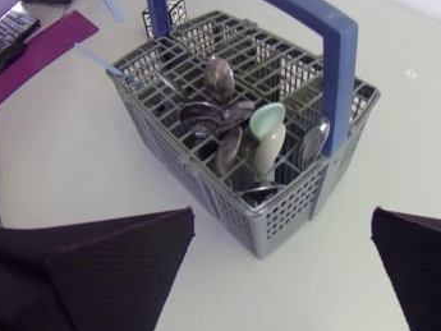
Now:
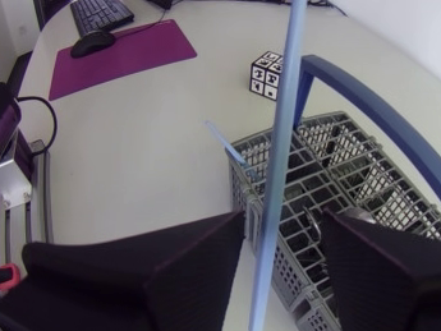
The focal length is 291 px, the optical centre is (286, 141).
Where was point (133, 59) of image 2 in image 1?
[44, 55]
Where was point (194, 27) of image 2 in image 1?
[94, 8]
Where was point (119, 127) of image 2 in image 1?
[40, 113]
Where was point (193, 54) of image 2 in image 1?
[96, 29]
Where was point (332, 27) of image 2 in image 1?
out of view
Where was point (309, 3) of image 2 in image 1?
out of view
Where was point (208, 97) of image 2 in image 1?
[113, 58]
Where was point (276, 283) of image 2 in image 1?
[195, 192]
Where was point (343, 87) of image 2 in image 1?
out of view
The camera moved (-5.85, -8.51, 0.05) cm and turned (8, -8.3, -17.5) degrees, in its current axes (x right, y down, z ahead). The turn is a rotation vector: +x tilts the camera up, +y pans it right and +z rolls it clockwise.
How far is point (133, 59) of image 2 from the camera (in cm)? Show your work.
Same point in image 1: (44, 55)
Lens distortion: too large to triangulate
Estimated depth ≈ 57.2 cm
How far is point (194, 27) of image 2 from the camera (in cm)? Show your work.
Same point in image 1: (94, 8)
Lens distortion: too large to triangulate
Estimated depth ≈ 71.1 cm
